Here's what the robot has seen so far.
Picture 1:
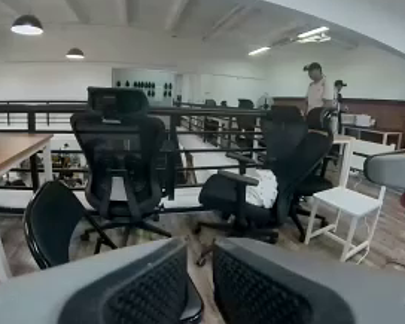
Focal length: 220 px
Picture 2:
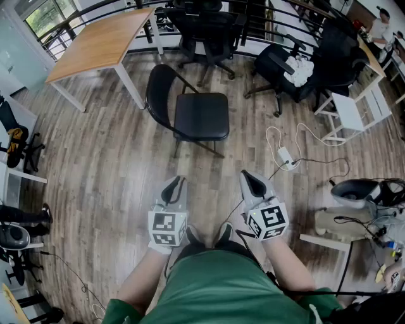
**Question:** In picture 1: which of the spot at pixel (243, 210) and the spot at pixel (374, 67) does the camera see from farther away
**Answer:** Farther: the spot at pixel (374, 67)

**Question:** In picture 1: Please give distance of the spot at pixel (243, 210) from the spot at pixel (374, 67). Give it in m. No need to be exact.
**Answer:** They're about 5.5 meters apart.

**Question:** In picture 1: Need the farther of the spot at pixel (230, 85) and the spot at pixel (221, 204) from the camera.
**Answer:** The spot at pixel (230, 85) sits farther back.

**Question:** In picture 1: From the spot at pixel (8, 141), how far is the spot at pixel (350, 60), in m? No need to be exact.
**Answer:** My estimate is 6.7 meters.

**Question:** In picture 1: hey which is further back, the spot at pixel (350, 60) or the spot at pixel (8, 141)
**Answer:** The spot at pixel (350, 60) is farther.

